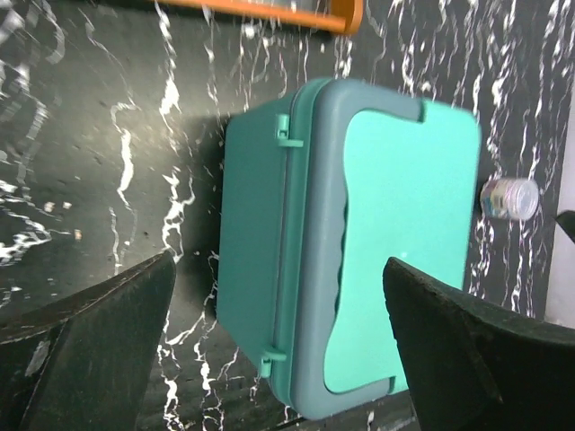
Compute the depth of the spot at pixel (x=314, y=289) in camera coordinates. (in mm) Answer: 202
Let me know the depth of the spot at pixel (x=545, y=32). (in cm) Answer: 56.7
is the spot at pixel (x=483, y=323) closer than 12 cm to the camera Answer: Yes.
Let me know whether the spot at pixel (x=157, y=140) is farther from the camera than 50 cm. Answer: No.
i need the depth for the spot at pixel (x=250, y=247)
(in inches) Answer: 10.1
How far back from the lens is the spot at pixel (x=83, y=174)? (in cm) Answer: 27.1
